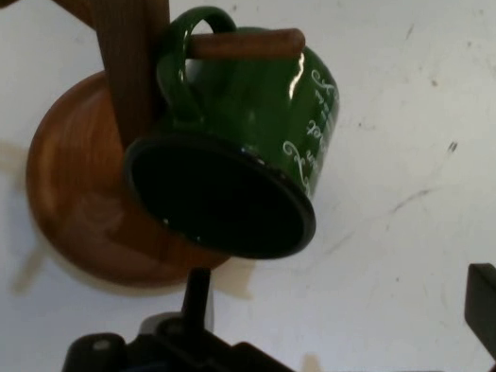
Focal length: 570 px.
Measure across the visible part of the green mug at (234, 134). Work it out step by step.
Real span: about 7.3 cm
Opposite edges: (166, 112), (322, 163)
Span in pixels = sqrt((322 - 166)^2 + (163 - 112)^2) = 164 px
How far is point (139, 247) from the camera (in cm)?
33.8
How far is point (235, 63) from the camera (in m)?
0.248
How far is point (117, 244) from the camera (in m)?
0.338
